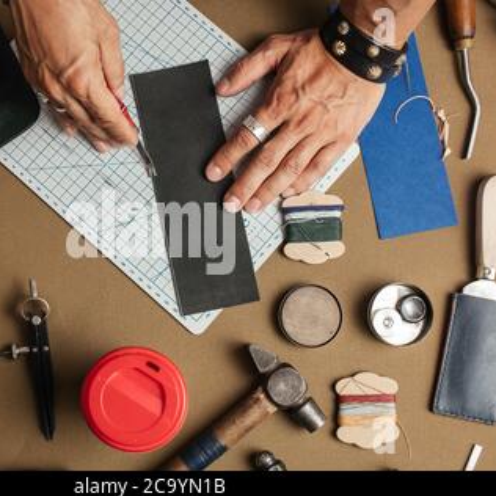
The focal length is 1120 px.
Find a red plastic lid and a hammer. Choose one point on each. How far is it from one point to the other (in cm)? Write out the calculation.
Red plastic lid: at (134, 399), depth ≈ 97.6 cm
Hammer: at (253, 412), depth ≈ 103.2 cm
Offset across the image ≈ 11.1 cm
Depth offset = 103.2 - 97.6 = 5.6 cm
Total distance = sqrt(offset across the image^2 + depth offset^2) = sqrt(11.1^2 + 5.6^2) = 12.4 cm
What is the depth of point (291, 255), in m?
1.067
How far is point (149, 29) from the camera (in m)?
1.097
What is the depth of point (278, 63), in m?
1.084
